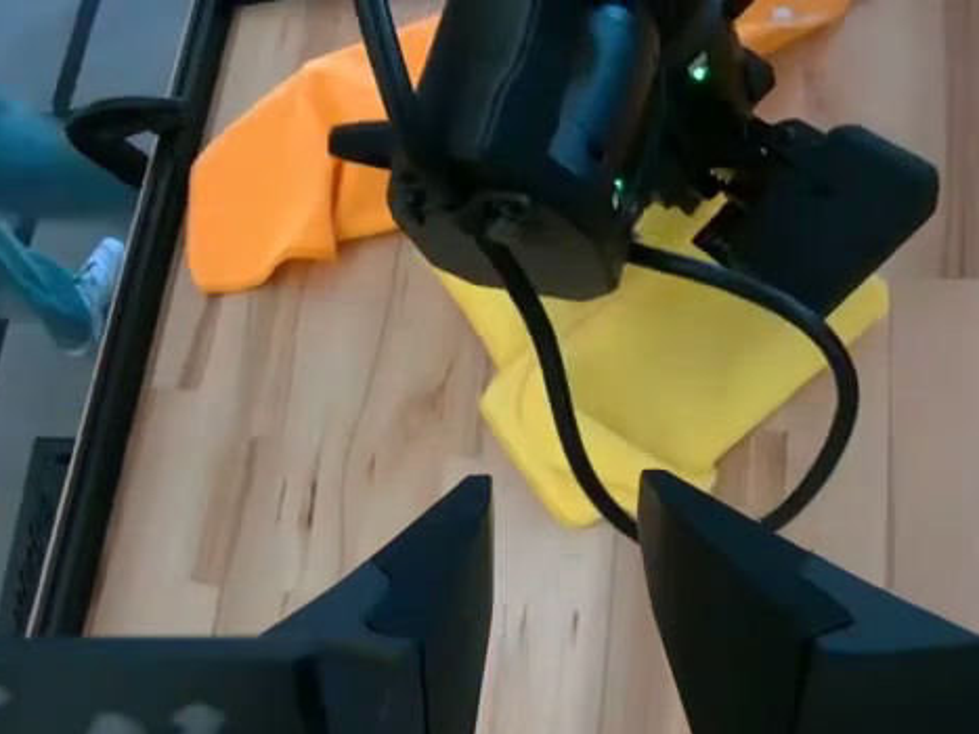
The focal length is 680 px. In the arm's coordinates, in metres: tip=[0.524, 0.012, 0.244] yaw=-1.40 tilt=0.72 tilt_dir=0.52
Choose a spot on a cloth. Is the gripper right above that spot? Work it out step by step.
Cloth: pixel (686, 363)
Spot straight below the gripper: (664, 573)
Offset right in the picture ≈ 0.019 m
Offset up in the picture ≈ 0.104 m
Picture right, in the arm's axes = (cos(yaw), sin(yaw)) = (cos(-1.40), sin(-1.40)) = (0.170, -0.985)
Picture up, in the arm's axes = (-sin(yaw), cos(yaw)) = (0.985, 0.170)
Move = offset right × picture right + offset up × picture up = 0.019 × (0.170, -0.985) + 0.104 × (0.985, 0.170) = (0.106, -0.001) m
Goal = tip + move = (0.524, 0.012) + (0.106, -0.001) = (0.630, 0.011) m
Length of the move = √(0.106² + (-0.001)²) = 0.106 m
Lined up (within 0.02 m)? 0.106 ≥ 0.02, so no
